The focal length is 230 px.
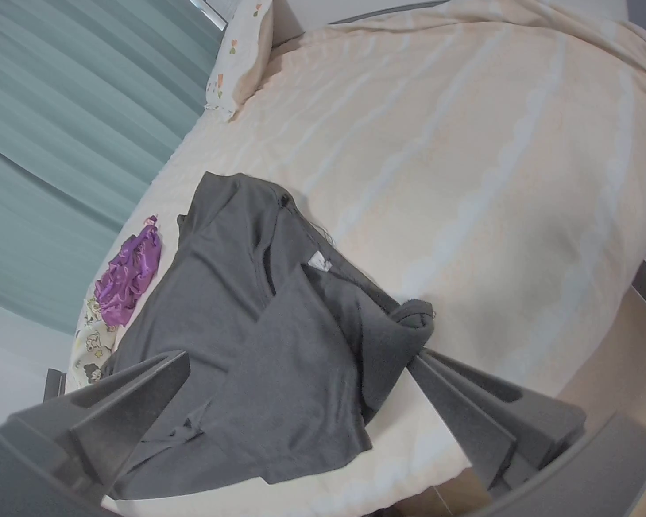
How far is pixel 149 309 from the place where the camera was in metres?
0.346

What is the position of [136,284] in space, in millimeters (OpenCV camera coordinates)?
(-409, 66, 407)

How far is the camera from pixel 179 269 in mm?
334

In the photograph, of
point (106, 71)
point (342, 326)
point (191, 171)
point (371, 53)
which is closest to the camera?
point (342, 326)

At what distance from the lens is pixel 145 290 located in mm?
404

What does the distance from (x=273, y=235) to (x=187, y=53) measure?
1678 millimetres

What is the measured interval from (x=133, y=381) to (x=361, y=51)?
0.492 meters

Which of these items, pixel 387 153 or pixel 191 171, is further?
pixel 191 171

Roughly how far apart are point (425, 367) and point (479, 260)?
81mm

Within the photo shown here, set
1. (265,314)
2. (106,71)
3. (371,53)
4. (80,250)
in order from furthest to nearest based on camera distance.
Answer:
1. (80,250)
2. (106,71)
3. (371,53)
4. (265,314)

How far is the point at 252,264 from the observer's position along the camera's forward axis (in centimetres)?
23.5

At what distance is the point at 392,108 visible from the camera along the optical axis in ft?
0.718

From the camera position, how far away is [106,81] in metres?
0.772

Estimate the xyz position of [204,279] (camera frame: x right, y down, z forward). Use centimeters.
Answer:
(-15.5, 3.0, 27.8)

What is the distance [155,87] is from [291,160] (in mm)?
1564

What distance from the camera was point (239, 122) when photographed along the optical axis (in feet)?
1.626

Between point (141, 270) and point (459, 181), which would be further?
point (141, 270)

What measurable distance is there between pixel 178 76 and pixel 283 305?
1.727 m

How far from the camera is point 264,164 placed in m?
0.318

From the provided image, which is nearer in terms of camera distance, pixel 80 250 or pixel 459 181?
pixel 459 181

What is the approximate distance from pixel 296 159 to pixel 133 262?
0.474 meters

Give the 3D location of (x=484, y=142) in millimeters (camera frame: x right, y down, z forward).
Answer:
(126, -84, 145)

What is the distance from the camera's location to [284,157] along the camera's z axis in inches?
11.60
